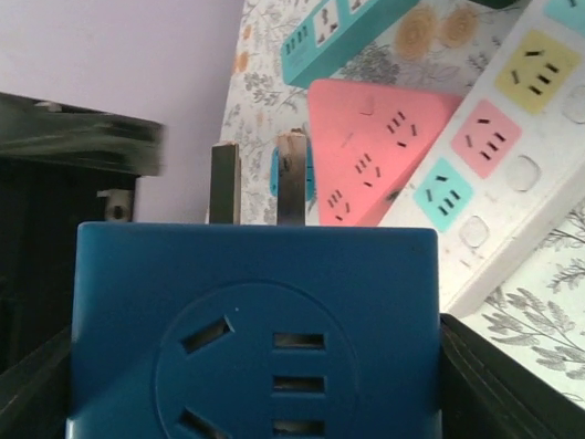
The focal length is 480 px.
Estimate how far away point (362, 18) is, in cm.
37.3
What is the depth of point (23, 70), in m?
0.621
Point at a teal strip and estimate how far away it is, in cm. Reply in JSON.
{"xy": [348, 13], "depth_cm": 38.6}
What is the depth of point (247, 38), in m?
0.639
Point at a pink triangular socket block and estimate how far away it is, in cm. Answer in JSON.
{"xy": [376, 140], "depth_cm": 33.9}
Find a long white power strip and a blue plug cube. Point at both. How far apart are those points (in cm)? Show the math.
Long white power strip: pixel (553, 74), depth ≈ 23.0 cm
Blue plug cube: pixel (254, 328), depth ≈ 7.7 cm
Gap in the image plane ≈ 16.6 cm
Depth gap = 23.0 - 7.7 = 15.3 cm
Total distance = sqrt(gap in the image plane^2 + depth gap^2) = sqrt(16.6^2 + 15.3^2) = 22.6 cm
